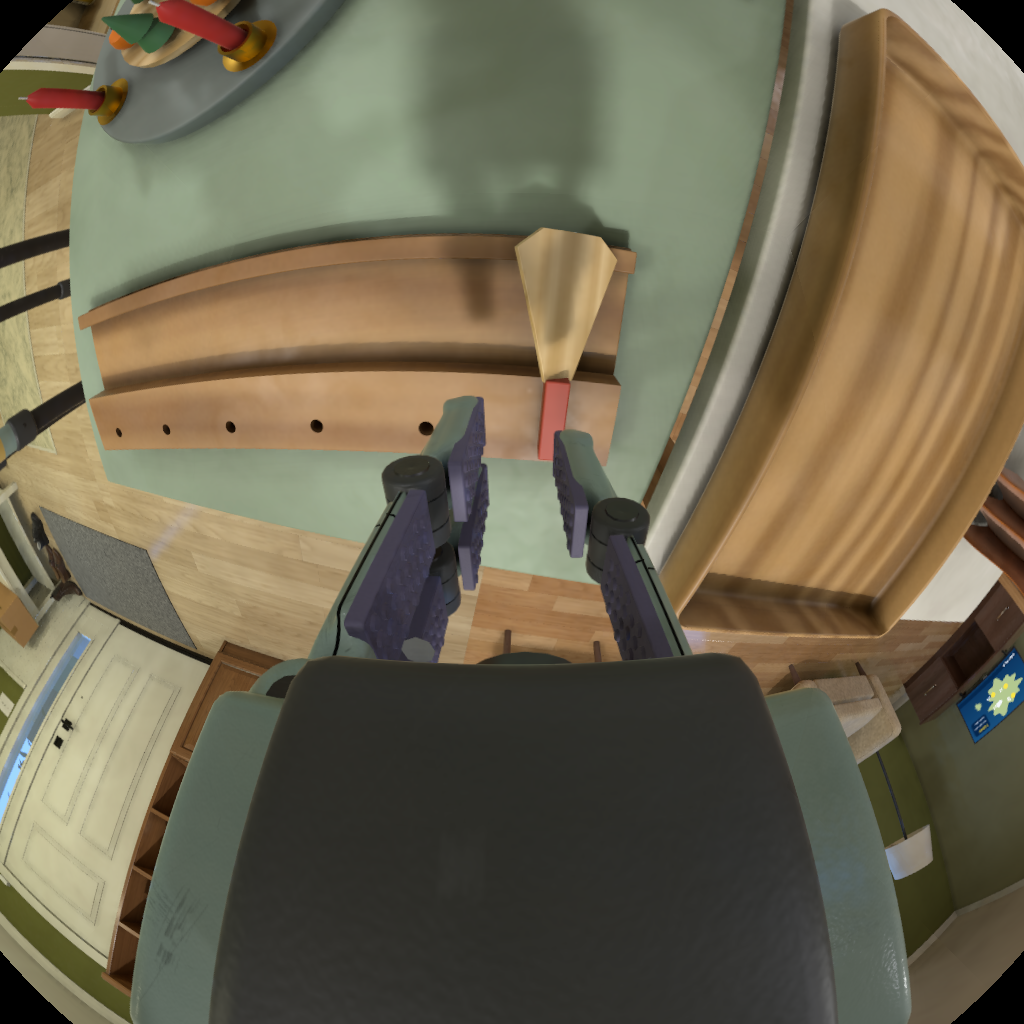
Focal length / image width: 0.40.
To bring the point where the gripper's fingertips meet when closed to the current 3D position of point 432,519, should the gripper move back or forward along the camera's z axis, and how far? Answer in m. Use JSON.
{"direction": "back", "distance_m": 0.039}

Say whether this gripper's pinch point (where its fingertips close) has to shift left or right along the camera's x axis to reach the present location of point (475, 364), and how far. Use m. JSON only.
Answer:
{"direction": "left", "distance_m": 0.023}

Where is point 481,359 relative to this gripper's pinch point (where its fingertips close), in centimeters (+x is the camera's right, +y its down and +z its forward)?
(-2.0, -7.3, 8.2)

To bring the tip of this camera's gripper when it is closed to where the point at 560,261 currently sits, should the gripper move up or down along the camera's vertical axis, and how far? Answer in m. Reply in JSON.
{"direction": "up", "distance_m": 0.099}

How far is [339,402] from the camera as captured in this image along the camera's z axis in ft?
0.686

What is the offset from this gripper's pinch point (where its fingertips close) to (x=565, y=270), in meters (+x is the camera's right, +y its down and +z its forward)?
(0.021, -0.097, 0.027)

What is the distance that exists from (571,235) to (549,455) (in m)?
0.110

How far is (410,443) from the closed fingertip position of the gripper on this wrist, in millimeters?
113

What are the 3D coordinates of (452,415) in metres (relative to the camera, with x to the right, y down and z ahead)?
(-0.018, -0.029, 0.119)

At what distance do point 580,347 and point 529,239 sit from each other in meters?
0.060

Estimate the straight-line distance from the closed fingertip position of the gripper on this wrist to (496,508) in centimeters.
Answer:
15.1

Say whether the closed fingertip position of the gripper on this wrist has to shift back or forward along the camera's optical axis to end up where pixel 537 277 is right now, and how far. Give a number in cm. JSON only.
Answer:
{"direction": "forward", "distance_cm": 2.3}

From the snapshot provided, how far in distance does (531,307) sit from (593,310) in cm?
3.5

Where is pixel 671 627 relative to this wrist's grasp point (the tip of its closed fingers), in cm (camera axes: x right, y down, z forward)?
(2.7, 3.3, -6.2)

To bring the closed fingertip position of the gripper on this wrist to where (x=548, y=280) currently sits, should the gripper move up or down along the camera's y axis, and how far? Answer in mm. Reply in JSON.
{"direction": "up", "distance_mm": 91}

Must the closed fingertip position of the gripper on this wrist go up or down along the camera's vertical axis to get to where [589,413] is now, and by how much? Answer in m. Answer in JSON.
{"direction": "up", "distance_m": 0.041}

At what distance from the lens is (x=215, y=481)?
275 mm

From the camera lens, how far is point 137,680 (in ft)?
5.255

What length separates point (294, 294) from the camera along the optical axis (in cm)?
18.9

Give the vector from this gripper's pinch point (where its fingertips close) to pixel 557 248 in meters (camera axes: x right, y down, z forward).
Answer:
(0.017, -0.104, 0.019)
